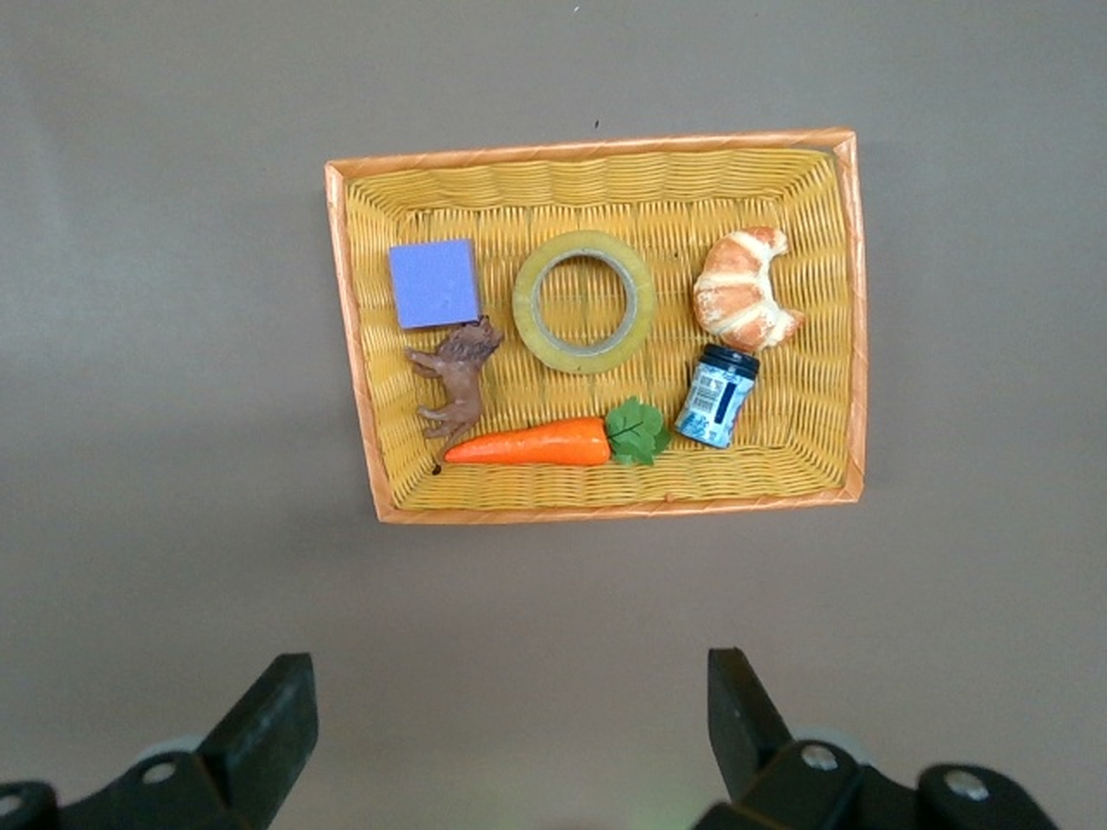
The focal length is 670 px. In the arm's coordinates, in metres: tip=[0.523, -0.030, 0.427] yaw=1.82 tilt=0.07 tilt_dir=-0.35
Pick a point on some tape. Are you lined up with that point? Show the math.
Tape: pixel (601, 355)
Spot straight below the gripper: (559, 401)
Error right in the image ≈ 0.036 m
Error up in the image ≈ 0.044 m
Image right, in the arm's axes = (cos(yaw), sin(yaw)) = (cos(1.82), sin(1.82)) = (-0.247, 0.969)
Image up, in the arm's axes = (-sin(yaw), cos(yaw)) = (-0.969, -0.247)
Move = error right × image right + error up × image up = 0.036 × (-0.247, 0.969) + 0.044 × (-0.969, -0.247) = (-0.052, 0.024) m
Goal = tip + move = (0.523, -0.030) + (-0.052, 0.024) = (0.471, -0.006) m
Distance to move = √((-0.052)² + 0.024²) = 0.057 m
Lined up (within 0.02 m)? 0.057 ≥ 0.02, so no
